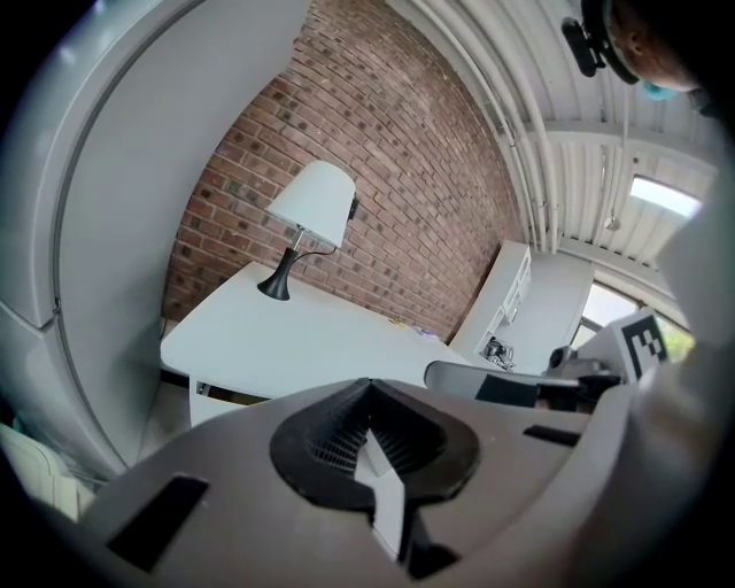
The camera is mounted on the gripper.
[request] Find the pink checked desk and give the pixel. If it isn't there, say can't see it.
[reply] can't see it
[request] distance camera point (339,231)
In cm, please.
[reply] 43.6 centimetres
